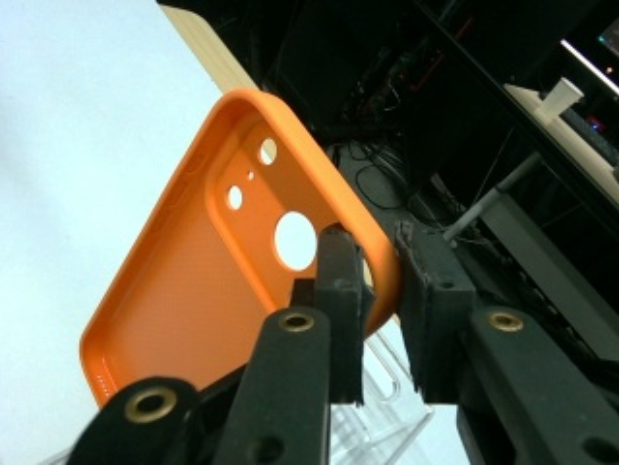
Q: closest to cam between the spot at column 101, row 103 and the spot at column 33, row 262?
A: The spot at column 33, row 262 is closest.
Q: Check whether the spot at column 196, row 340 lies at a greater depth than the spot at column 592, row 305.
A: no
Q: Tell me the distance from the camera to the spot at column 558, row 210.
A: It's roughly 159.7 cm from the lens.
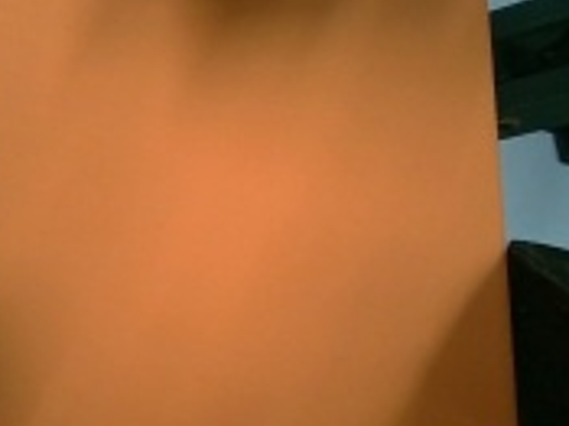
Q: Check whether the spot at column 466, row 102 lies at a greater depth than the spot at column 560, row 190.
A: no
Q: Tell me the distance from the camera to the spot at column 255, row 43.
A: It's roughly 9.6 cm from the lens.
